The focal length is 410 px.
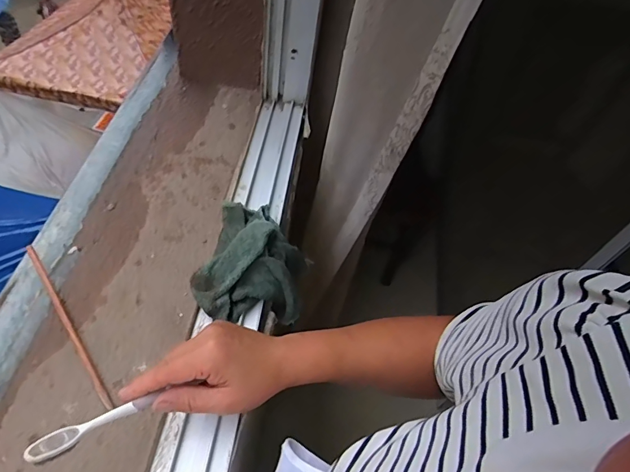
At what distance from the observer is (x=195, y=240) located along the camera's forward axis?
50.1 centimetres

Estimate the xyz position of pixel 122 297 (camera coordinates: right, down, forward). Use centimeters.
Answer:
(-20.8, 6.7, 44.5)

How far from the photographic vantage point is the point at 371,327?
415 millimetres

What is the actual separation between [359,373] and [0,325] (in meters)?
0.36

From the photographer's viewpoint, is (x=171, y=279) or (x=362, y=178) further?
(x=362, y=178)

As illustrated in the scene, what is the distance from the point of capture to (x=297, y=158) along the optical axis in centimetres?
61.2

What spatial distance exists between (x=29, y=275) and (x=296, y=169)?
0.35 m

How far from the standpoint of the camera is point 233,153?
0.59m

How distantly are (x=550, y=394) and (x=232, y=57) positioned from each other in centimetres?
59.1

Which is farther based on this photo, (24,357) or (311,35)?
(311,35)

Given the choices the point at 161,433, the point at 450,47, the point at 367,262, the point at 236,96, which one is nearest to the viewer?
the point at 161,433

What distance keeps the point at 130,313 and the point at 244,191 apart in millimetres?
208

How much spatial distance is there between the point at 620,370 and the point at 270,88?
0.57 m

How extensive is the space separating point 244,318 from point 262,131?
1.003 feet

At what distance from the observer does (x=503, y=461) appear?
0.21 m

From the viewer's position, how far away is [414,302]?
5.105 feet

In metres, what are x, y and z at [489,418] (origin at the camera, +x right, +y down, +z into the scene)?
(0.100, 0.104, 0.237)

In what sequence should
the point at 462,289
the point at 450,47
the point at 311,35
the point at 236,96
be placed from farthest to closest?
the point at 462,289
the point at 236,96
the point at 311,35
the point at 450,47

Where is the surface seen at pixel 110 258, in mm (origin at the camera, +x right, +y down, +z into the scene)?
(-233, 25, 471)

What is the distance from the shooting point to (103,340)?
41.5 centimetres

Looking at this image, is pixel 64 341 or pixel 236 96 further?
pixel 236 96

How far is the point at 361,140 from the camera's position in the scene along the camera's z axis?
24.79 inches

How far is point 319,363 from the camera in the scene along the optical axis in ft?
1.24
